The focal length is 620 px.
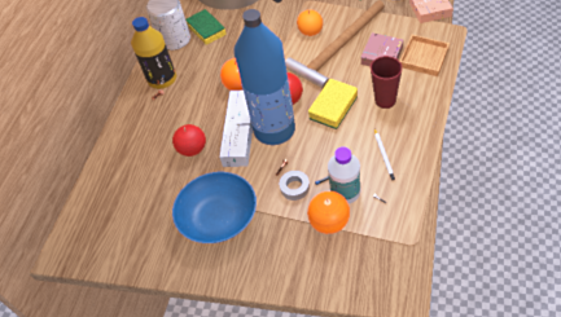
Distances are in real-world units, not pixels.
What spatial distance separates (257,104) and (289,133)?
123mm

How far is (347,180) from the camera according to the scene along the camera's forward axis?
1124 millimetres

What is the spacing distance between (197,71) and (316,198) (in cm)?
48.5

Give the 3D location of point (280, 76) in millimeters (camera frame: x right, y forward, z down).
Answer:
(1, 1150, -150)

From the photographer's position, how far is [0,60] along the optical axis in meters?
1.198

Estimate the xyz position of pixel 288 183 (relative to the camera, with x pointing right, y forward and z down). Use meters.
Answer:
(0.016, 1.228, 0.048)

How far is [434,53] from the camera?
138.9 centimetres

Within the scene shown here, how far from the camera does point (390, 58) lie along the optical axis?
1.262m

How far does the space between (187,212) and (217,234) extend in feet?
0.244

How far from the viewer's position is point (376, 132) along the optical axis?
50.04 inches

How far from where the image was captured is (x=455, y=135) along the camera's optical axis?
2.371 metres

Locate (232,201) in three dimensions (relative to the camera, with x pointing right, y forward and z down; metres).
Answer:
(-0.089, 1.220, 0.081)

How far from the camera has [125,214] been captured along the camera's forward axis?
124.2cm

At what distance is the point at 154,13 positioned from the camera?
140.8 centimetres

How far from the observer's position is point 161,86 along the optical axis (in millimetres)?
1417
